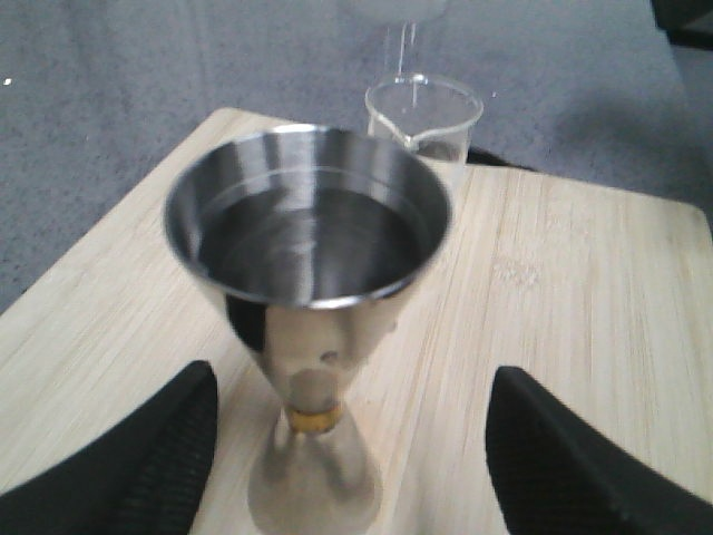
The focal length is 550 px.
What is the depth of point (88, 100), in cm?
36.7
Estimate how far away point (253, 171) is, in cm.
11.7
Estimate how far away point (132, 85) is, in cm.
38.6
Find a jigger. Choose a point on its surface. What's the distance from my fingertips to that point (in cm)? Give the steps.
Where the fingertips would meet: at (355, 401), depth ≈ 11.6 cm
Jigger: at (308, 227), depth ≈ 12.1 cm
Ahead = object depth − fingertip depth = 12.1 − 11.6 = 0.5 cm
Right of the fingertips ≈ -1.0 cm
Down from the fingertips ≈ -3.7 cm
Total distance = √(ahead² + right² + down²) = √(0.5² + (-1.0)² + (-3.7)²) = 3.9 cm
